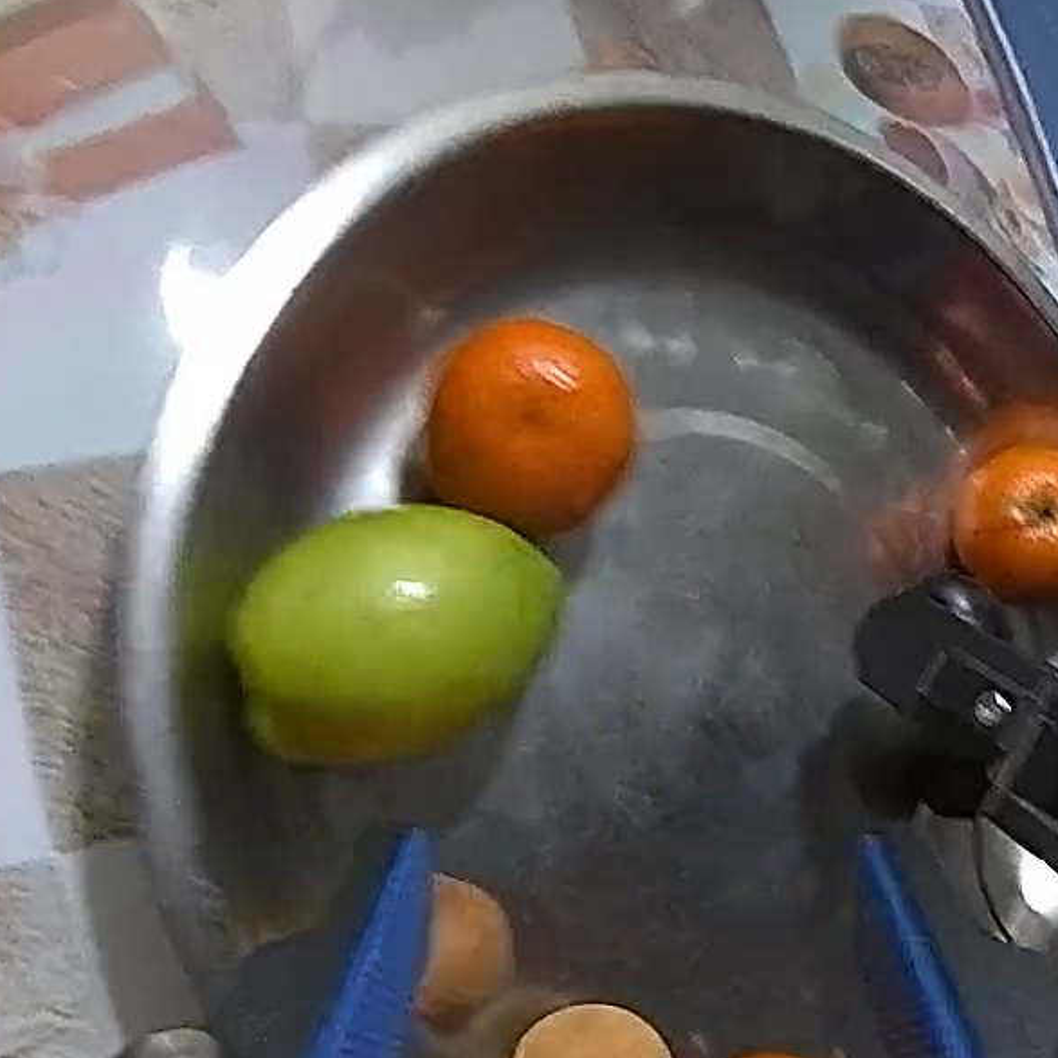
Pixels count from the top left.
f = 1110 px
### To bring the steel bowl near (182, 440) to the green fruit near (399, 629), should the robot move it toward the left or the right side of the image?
right

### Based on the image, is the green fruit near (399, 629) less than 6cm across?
yes

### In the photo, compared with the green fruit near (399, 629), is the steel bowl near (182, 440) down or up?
up

